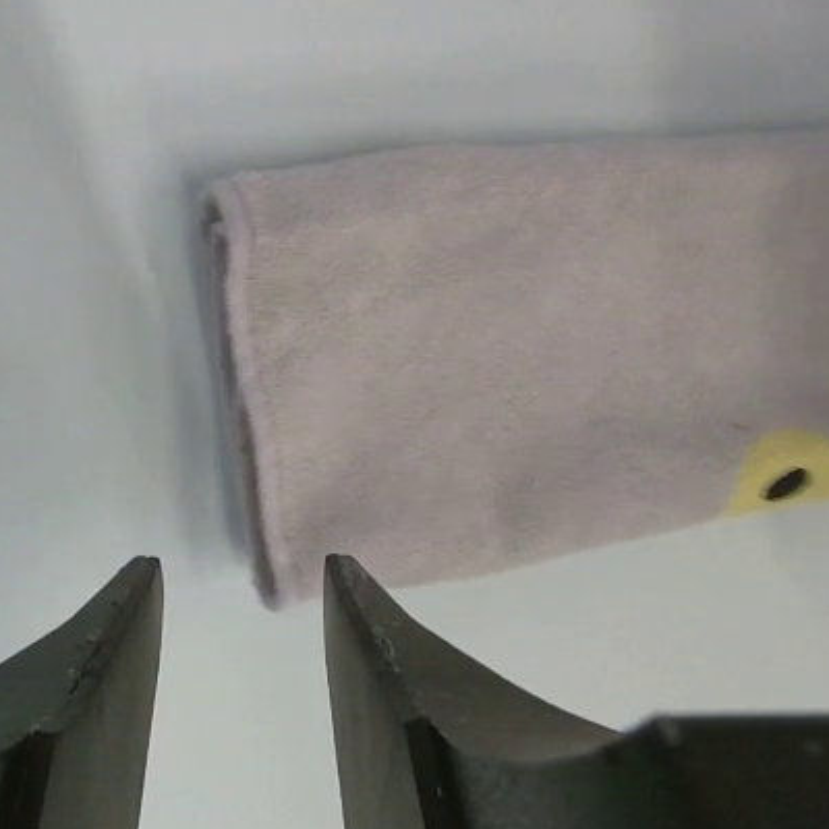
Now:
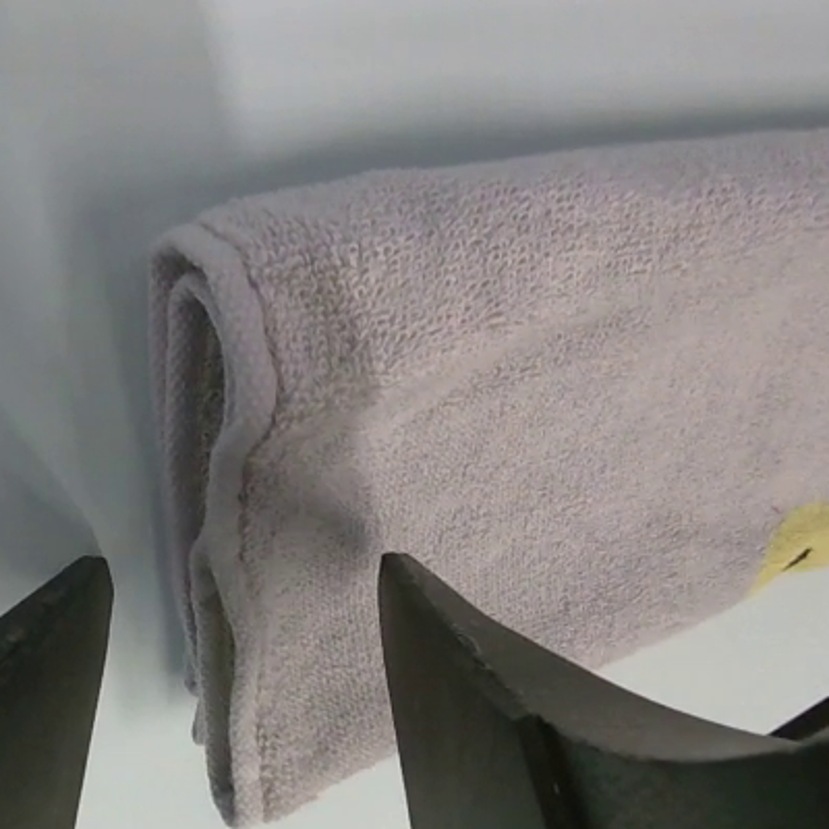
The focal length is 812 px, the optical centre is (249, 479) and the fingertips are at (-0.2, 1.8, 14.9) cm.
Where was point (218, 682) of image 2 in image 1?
[253, 502]
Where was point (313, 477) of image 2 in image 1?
[308, 358]
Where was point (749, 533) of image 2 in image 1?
[711, 443]
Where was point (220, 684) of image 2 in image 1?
[254, 501]
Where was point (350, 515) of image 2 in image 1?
[337, 382]
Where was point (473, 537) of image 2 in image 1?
[439, 412]
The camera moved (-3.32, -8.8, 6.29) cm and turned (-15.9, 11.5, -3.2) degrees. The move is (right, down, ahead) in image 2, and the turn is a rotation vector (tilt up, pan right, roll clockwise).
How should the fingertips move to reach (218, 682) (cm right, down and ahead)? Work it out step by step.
Match in image 1: (253, 502)
Lens distortion: small
Corrected for the turn = (253, 502) rotated by (15.9, -11.5, 3.2) degrees = (90, 265)
Disparity in y = 265 - 682 = -417 px
Pixels from centre = 265 - 479 = -214 px
Depth = (focal length * move down - pixels from centre * move ahead) / disparity = (812 * (-8.8) - (-214) * 6.29) / (-417) = (-7145.6 - (-1346.06)) / (-417) = -5799.54 / (-417) = 13.9 cm
Right of the camera = (x - centre x) * depth / focal length = (218 - 249) * 13.9 / 812 = -0.5 cm
Down from the camera = (y - centre y) * depth / focal length = (682 - 479) * 13.9 / 812 = 3.5 cm
Offset = (right, down, depth) - fingertips = (-0.5, 3.5, 13.9) - (-0.2, 1.8, 14.9) = (-0.3, 1.7, -1.0) cm
Would closing now pinch that exact spot? yes
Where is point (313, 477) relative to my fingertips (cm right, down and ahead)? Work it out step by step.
Match in image 1: (308, 358)
Lens distortion: small
Corrected for the turn = (308, 358) rotated by (15.9, -11.5, 3.2) degrees = (155, 108)
Disparity in y = 108 - 477 = -369 px
Pixels from centre = 108 - 479 = -371 px
Depth = (focal length * move down - pixels from centre * move ahead) / disparity = (812 * (-8.8) - (-371) * 6.29) / (-369) = (-7145.6 - (-2333.59)) / (-369) = -4812.01 / (-369) = 13.0 cm
Right of the camera = (x - centre x) * depth / focal length = (313 - 249) * 13.0 / 812 = 1.0 cm
Down from the camera = (y - centre y) * depth / focal length = (477 - 479) * 13.0 / 812 = 0.0 cm
Offset = (right, down, depth) - fingertips = (1.0, 0.0, 13.0) - (-0.2, 1.8, 14.9) = (1.2, -1.8, -1.9) cm
Would closing now pinch that exact spot? no
